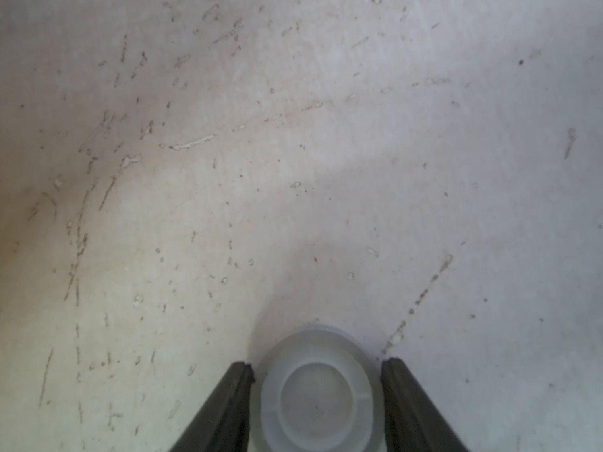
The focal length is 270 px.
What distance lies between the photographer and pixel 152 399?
106 millimetres

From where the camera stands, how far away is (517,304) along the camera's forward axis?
0.096m

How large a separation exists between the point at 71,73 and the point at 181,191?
0.073 m

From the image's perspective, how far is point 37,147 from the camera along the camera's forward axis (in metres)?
0.121

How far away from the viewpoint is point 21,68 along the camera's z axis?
0.126 metres

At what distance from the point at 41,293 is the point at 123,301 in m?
0.035

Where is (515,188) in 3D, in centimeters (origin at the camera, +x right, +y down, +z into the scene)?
(8.2, -1.3, 10.0)

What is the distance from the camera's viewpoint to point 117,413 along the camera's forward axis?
10.7cm

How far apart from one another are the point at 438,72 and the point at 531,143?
0.045 meters

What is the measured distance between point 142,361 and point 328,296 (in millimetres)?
75

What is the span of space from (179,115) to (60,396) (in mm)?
113

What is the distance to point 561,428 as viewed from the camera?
3.60 inches

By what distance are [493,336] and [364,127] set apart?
8.8 cm

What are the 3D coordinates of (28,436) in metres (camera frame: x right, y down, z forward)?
(-0.103, 0.075, 0.110)

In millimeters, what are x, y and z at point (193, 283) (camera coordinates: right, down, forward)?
(-42, 21, 109)

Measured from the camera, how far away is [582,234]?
9.6cm

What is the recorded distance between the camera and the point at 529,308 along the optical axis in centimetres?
9.6

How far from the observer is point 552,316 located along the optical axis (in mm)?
95
